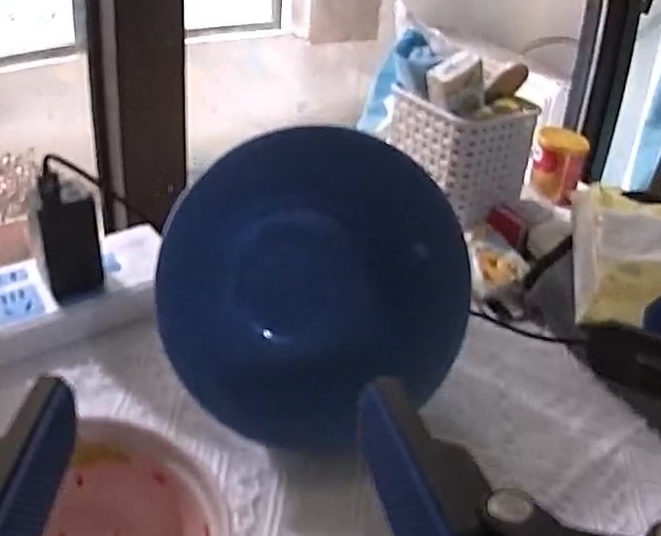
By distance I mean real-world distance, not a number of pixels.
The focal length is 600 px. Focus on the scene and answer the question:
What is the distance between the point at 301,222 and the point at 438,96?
0.168 metres

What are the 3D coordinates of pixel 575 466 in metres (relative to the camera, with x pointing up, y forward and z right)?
(-0.115, 0.318, 0.149)

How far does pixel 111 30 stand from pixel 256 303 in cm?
26.5

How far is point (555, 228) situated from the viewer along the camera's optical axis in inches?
18.38

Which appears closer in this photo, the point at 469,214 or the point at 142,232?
the point at 142,232

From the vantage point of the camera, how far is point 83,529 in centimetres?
24.4

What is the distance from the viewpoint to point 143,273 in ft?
1.273

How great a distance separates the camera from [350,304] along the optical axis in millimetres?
355

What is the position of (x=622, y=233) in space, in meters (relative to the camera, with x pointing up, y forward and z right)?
(0.019, 0.346, 0.187)

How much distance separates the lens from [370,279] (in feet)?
1.156

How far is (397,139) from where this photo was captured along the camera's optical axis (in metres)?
0.494

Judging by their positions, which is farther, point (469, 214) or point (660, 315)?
point (469, 214)

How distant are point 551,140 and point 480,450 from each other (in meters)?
0.348

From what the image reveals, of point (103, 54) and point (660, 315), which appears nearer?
point (660, 315)

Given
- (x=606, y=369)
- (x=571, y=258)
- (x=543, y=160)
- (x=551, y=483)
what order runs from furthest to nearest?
1. (x=543, y=160)
2. (x=571, y=258)
3. (x=551, y=483)
4. (x=606, y=369)

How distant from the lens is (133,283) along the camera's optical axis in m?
0.378

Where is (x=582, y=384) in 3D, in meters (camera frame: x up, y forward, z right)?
(-0.078, 0.372, 0.173)

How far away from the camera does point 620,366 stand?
6.88 inches

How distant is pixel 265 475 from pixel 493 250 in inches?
9.83

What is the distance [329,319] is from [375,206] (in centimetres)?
7.3

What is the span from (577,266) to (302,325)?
0.203 meters

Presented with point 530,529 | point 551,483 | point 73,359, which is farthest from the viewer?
point 73,359

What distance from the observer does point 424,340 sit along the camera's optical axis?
1.074ft
